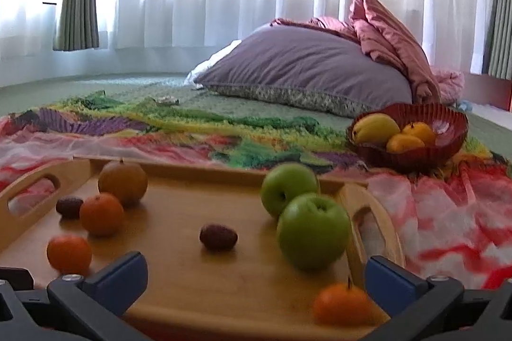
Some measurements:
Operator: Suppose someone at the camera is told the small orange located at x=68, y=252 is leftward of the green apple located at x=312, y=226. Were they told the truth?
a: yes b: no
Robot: a
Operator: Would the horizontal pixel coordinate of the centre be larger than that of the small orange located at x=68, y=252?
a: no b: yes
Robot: b
